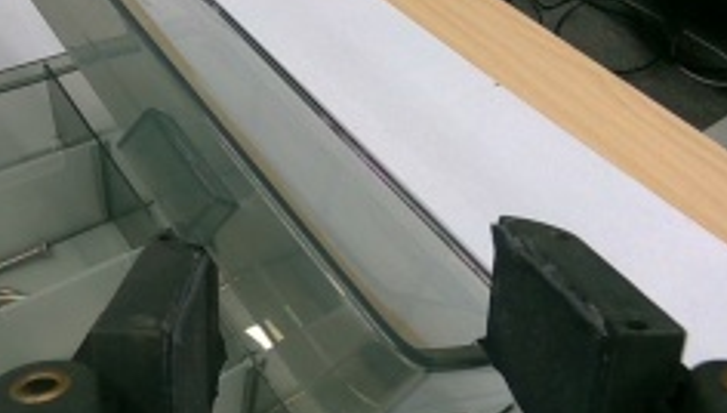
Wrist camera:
Operator: Need the farther of the point at (321, 84) and the point at (374, 362) from the camera.
Robot: The point at (321, 84)
Operator: Work out how far the point at (411, 90) is from the camera's viewpoint.
Robot: About 33.4 cm
Operator: Can you tell me which is farther away, the point at (519, 16) or the point at (574, 245)?
Robot: The point at (519, 16)
Operator: Which is closer: the point at (53, 204), the point at (599, 38)?
Robot: The point at (53, 204)
